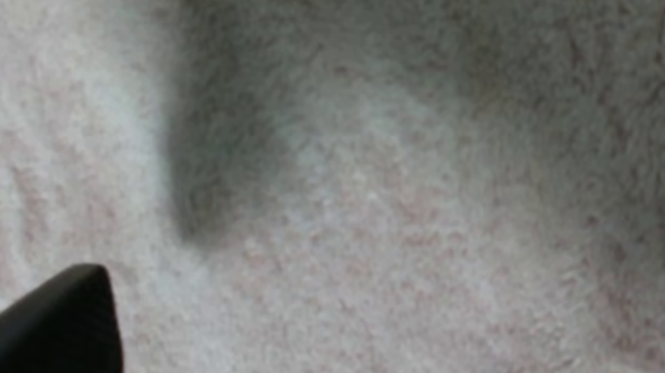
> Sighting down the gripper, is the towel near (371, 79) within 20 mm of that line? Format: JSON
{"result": false}
